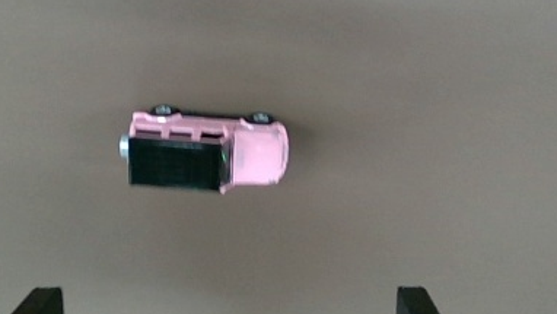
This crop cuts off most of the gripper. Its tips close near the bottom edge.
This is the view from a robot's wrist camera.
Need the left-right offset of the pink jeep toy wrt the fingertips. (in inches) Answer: Left: 2.3 inches.
